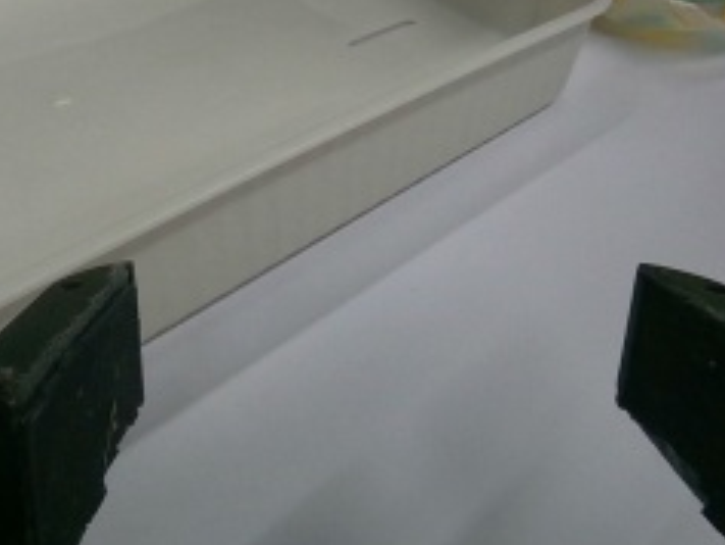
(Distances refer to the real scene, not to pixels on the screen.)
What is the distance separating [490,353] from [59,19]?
0.670ft

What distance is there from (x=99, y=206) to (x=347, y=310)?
3.07 inches

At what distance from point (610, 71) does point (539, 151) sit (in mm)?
62

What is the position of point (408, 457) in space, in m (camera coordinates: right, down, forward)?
(0.010, 0.041, 0.147)

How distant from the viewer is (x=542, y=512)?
0.466ft

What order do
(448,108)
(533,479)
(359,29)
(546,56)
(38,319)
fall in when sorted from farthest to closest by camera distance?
(359,29) > (546,56) > (448,108) > (533,479) > (38,319)

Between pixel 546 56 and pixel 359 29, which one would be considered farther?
pixel 359 29

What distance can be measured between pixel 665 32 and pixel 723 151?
6.8 centimetres

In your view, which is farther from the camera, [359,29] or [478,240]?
[359,29]

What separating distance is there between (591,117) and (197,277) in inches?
6.07

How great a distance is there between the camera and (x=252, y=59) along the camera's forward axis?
9.41 inches

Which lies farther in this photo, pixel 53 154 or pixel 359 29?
pixel 359 29

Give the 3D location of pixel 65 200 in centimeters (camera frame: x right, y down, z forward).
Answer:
(-8.6, -2.1, 18.6)

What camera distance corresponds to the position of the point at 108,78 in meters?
0.225

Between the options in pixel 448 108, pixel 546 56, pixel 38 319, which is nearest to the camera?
pixel 38 319

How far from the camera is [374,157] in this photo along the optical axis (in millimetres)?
178

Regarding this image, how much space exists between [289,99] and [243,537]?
5.74 inches

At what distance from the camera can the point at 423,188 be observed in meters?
0.206

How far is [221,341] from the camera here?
163 millimetres

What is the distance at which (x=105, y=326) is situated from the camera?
0.081 metres

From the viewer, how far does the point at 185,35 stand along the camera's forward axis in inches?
9.70

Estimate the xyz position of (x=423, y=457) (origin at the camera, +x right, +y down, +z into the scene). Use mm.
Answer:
(13, 41, 148)

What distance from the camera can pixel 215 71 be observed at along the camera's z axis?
0.233 meters
